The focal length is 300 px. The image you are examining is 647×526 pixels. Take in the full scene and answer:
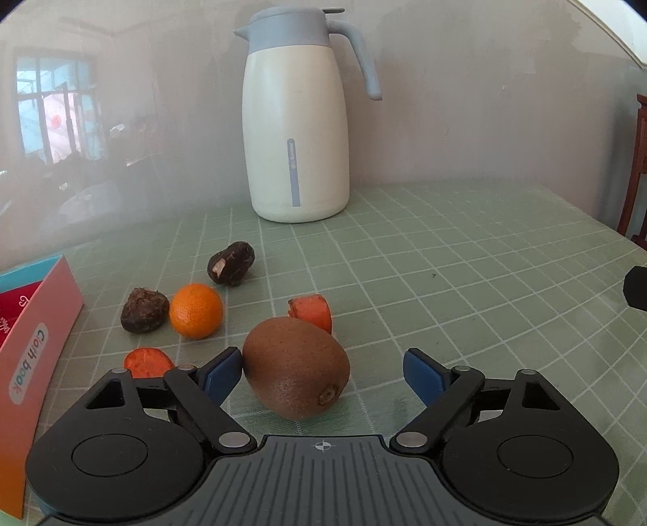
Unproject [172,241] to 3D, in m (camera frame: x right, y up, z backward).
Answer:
(-0.178, 0.046, -0.326)

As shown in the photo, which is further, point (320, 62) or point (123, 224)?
point (123, 224)

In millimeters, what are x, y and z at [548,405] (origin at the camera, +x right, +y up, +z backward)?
(70, -39, -68)

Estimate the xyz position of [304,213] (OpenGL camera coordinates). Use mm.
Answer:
(-20, 73, -327)

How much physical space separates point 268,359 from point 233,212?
299 millimetres

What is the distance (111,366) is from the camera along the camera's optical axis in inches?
6.69

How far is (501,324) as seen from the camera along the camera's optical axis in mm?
188

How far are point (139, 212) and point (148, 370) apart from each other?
0.348m

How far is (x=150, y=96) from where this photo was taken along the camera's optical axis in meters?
0.313

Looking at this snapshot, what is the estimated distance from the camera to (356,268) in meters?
0.258

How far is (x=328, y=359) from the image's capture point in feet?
0.435

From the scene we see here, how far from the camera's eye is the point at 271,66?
251mm

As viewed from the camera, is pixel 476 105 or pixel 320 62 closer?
pixel 320 62

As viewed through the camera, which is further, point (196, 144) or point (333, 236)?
point (196, 144)

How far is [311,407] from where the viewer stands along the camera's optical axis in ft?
0.412

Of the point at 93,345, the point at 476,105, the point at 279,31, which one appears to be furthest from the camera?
the point at 476,105

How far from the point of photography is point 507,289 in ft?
0.724

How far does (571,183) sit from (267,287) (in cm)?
77.9

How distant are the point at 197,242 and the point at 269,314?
159 mm

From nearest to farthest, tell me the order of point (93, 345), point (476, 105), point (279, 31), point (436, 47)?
point (93, 345), point (279, 31), point (436, 47), point (476, 105)

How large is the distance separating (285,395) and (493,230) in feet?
1.003

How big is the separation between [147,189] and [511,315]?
1.555 ft

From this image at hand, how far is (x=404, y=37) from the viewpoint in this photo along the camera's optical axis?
336 millimetres
